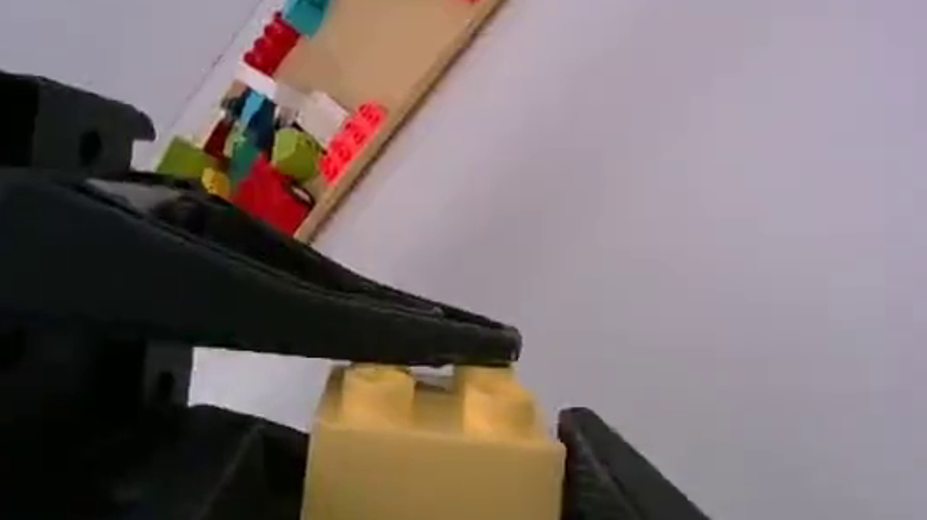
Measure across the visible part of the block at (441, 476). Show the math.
Actual span ≈ 3.2 cm
Edge pixels: (309, 464), (561, 487)
Span in the image = √((561 − 309)² + (487 − 464)²) = 253 px
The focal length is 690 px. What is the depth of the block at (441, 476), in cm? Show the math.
Depth = focal length × actual span ÷ span in the image = 690 × 3.2 ÷ 253 = 8.7 cm
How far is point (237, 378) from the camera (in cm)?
48.5
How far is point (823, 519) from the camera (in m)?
0.219
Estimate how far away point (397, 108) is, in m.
0.467
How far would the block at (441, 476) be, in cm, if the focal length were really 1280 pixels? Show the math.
Depth = focal length × actual span ÷ span in the image = 1280 × 3.2 ÷ 253 = 16.2 cm
